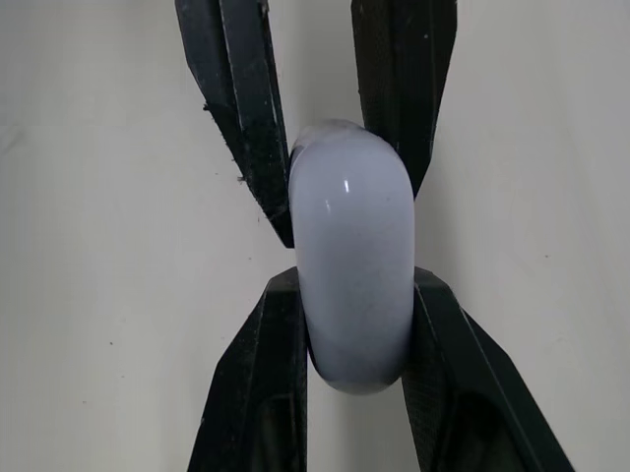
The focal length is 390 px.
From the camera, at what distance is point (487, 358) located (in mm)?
62

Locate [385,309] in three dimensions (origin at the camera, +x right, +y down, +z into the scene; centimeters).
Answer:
(1.2, 1.2, 6.6)

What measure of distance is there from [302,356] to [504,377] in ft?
0.107

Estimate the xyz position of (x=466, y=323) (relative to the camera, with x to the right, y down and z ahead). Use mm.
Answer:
(26, 15, 67)

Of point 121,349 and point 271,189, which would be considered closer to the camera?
point 271,189

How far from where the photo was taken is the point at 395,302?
6.6 centimetres

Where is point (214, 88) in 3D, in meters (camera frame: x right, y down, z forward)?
(-0.018, -0.026, 0.067)

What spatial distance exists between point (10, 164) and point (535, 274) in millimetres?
279

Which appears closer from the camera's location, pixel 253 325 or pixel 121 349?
pixel 253 325

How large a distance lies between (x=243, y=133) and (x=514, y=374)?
0.062 meters

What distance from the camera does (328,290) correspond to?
0.065 meters

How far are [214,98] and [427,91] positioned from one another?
0.039 meters

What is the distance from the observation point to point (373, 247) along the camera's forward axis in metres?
0.063

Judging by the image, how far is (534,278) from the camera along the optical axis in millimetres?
195

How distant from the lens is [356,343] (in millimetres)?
67

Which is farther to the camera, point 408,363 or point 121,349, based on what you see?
point 121,349

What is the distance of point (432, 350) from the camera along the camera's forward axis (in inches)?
2.50

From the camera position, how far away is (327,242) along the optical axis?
0.063 metres

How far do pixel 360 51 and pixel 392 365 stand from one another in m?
0.068

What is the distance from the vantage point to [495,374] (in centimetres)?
6.0
